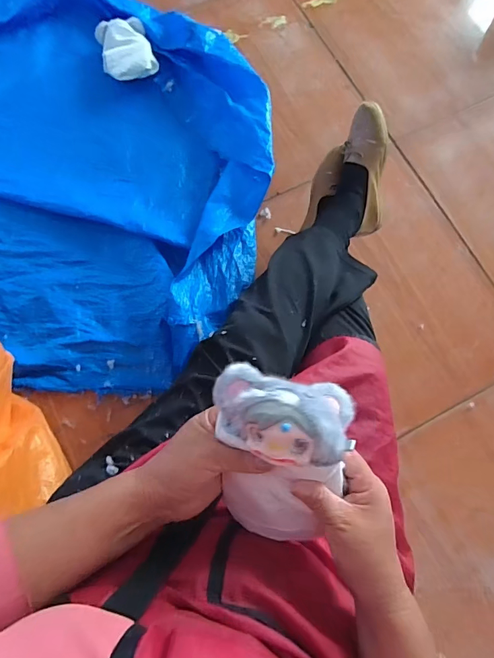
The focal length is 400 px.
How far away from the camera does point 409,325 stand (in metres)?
0.872

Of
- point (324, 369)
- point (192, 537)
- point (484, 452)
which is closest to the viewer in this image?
point (192, 537)

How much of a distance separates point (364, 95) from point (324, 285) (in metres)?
0.612

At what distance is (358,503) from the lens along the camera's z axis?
339 millimetres

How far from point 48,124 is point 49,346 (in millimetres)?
561

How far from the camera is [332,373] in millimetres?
495

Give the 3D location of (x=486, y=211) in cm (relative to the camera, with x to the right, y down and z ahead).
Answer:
(55.9, -27.4, 92.8)

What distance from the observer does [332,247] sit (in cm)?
68.9

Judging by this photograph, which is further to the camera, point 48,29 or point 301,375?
point 48,29

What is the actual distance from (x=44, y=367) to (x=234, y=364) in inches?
23.85

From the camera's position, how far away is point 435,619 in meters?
0.715

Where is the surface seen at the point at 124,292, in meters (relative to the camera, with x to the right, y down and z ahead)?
(-0.262, -0.079, 0.854)

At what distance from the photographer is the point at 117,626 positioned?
0.244m

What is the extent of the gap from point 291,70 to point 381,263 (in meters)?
0.556

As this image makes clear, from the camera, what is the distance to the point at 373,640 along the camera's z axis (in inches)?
12.95

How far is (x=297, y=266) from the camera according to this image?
63.6 centimetres

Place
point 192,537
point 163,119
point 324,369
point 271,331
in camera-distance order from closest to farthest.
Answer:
point 192,537, point 324,369, point 271,331, point 163,119

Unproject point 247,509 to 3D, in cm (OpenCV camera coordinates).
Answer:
(0.0, 17.6, 38.8)

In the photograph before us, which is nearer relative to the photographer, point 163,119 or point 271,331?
point 271,331

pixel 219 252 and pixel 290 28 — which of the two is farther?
pixel 290 28

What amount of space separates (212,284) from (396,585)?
601mm

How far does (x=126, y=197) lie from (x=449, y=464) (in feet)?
2.920

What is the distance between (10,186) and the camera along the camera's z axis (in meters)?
0.915
